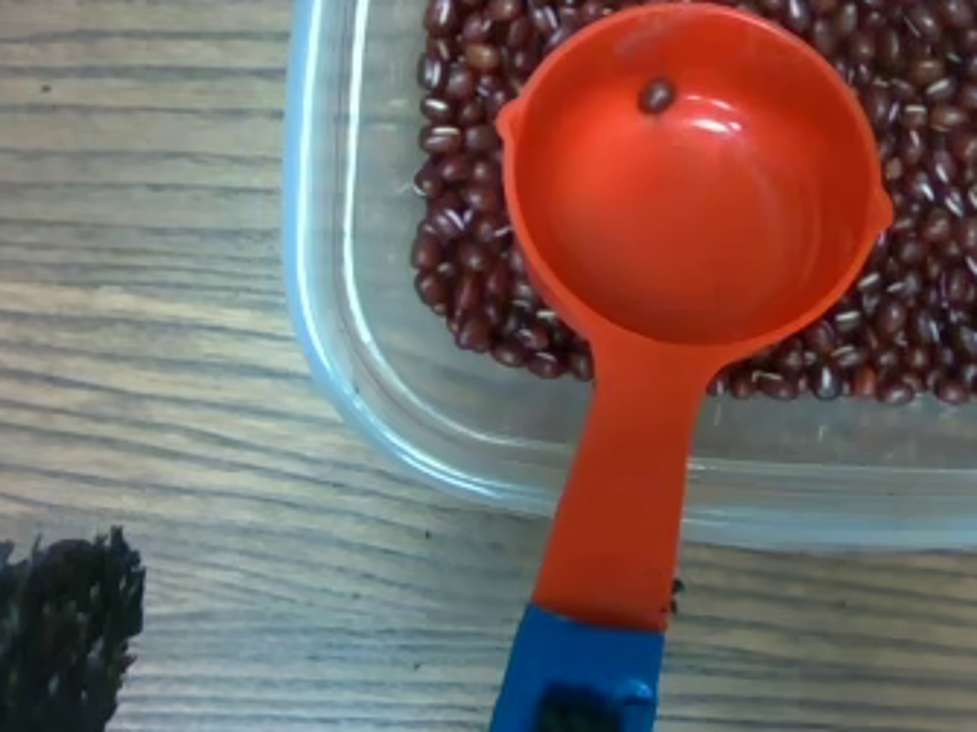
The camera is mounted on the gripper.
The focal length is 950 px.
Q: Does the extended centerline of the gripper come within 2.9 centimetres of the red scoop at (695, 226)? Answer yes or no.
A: Yes
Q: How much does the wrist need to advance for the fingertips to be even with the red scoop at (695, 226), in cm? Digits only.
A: 8.7
